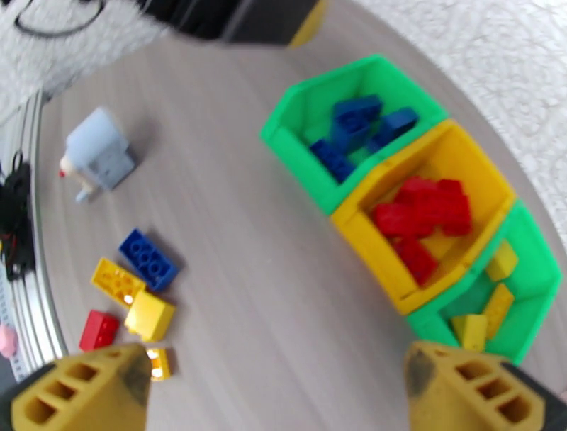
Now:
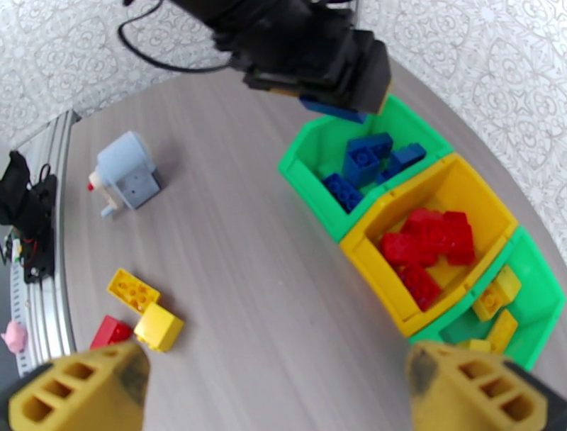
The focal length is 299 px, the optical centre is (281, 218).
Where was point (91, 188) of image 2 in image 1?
[62, 174]
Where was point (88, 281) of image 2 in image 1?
[69, 273]
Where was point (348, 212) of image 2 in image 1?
[339, 183]
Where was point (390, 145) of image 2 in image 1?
[380, 108]
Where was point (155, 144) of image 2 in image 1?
[128, 118]
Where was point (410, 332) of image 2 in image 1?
[407, 310]
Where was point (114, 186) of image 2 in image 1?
[87, 168]
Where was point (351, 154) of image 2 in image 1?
[340, 118]
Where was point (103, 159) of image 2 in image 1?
[72, 142]
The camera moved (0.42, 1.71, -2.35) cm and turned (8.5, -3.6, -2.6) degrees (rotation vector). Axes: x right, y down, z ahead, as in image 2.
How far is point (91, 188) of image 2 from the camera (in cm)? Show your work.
In image 1: (62, 174)
Lens distortion: too large to triangulate
Depth: about 31.4 cm
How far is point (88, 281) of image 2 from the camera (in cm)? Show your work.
In image 1: (69, 273)
Lens distortion: too large to triangulate
Depth: about 31.0 cm
